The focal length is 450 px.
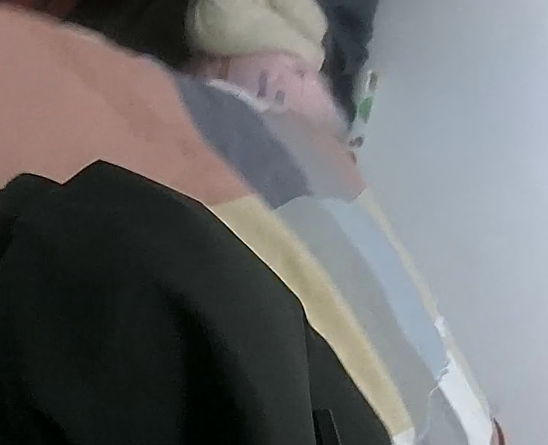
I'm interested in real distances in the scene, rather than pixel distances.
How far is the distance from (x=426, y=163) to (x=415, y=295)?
1.062 meters

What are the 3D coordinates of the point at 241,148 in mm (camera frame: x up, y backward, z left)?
(68, -404, 29)

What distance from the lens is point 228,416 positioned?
7.7 centimetres

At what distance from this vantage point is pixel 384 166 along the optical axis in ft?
5.368

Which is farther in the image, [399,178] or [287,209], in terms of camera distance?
[399,178]

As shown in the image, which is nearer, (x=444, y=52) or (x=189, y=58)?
(x=189, y=58)

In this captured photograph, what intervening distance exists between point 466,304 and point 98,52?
5.190ft

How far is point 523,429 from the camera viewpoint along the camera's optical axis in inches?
58.06

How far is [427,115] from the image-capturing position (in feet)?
5.116

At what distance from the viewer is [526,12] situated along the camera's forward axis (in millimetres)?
1376

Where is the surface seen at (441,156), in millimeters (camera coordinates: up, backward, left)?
(258, -1554, -607)

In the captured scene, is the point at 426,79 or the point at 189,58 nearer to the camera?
the point at 189,58

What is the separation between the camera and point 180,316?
86 millimetres

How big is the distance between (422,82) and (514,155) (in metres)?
0.425

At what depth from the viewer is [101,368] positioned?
0.266ft

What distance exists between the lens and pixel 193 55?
4.283 ft

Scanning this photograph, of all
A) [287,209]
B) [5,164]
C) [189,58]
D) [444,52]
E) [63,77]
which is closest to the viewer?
[5,164]

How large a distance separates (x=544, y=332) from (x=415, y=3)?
1.337m

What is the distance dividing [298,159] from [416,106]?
119.4 cm

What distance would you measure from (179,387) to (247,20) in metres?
1.293

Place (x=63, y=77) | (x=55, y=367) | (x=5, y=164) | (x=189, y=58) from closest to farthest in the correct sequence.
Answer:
(x=55, y=367), (x=5, y=164), (x=63, y=77), (x=189, y=58)

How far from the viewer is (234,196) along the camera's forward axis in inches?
12.17

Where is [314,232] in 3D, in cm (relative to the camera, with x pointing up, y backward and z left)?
(-0.9, -41.6, -3.7)
